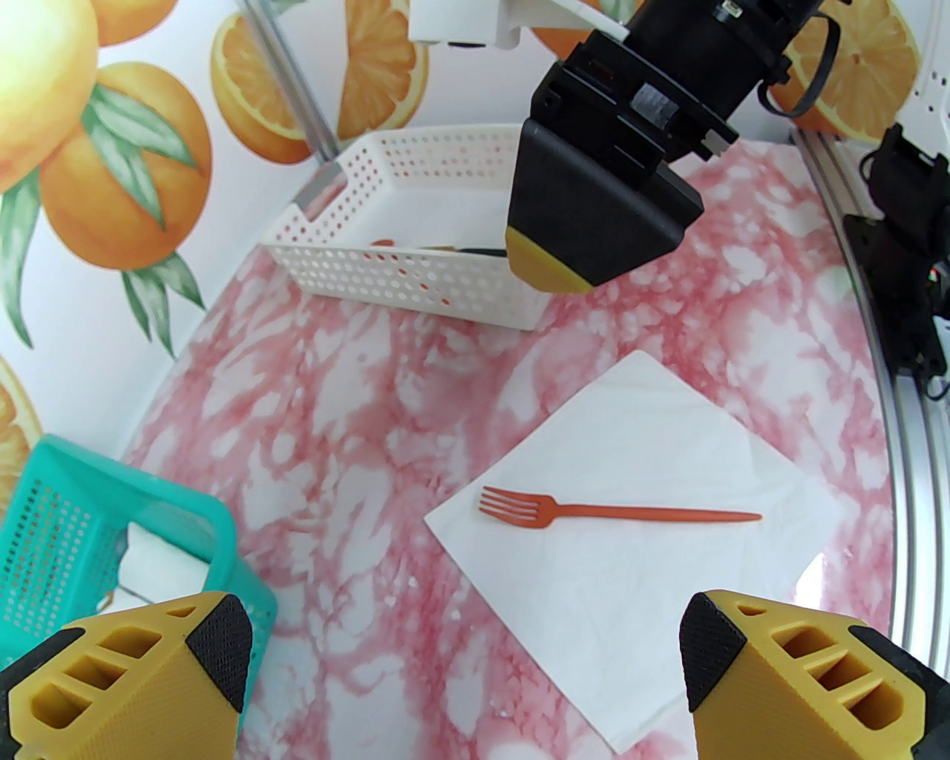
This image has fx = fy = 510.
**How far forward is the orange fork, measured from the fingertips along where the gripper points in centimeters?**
Estimated 17 centimetres.

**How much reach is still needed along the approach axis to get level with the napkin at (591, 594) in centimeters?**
12 centimetres ahead.

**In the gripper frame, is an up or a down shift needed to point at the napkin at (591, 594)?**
It's down in the gripper's frame.

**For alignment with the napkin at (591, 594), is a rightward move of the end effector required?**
yes

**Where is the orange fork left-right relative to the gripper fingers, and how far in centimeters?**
It comes to 5 centimetres to the right.

